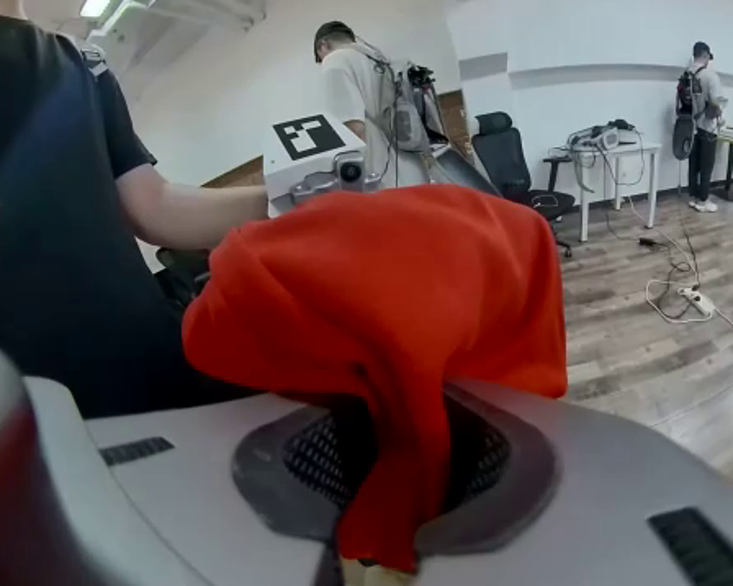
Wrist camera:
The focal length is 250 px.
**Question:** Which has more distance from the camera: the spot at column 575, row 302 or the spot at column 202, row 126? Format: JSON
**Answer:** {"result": "spot at column 202, row 126"}

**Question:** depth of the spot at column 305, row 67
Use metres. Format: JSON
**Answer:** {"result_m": 1.7}

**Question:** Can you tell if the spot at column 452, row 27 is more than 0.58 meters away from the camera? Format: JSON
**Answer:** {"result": true}

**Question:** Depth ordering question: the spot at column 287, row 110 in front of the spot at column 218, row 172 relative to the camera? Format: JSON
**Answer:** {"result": true}

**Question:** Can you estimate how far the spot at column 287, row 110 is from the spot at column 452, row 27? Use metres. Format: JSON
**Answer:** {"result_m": 1.7}

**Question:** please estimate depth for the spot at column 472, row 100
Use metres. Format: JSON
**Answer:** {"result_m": 1.5}

